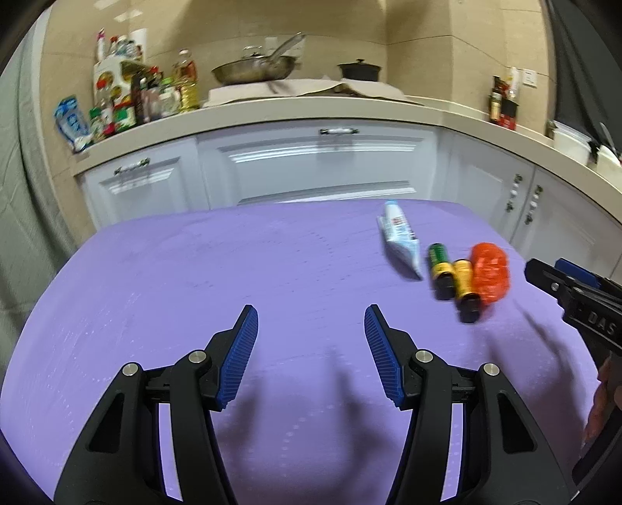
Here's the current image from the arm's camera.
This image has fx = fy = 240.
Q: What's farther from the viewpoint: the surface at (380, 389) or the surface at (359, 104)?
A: The surface at (359, 104).
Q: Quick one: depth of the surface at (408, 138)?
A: 70.5 cm.
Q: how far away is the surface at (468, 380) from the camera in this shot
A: 6.2 cm.
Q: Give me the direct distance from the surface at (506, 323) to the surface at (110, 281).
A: 48.4 cm.
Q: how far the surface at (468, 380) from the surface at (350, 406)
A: 10.6 cm.
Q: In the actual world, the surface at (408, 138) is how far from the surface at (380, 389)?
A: 78.5 cm.
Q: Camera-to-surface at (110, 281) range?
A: 24.0 cm.
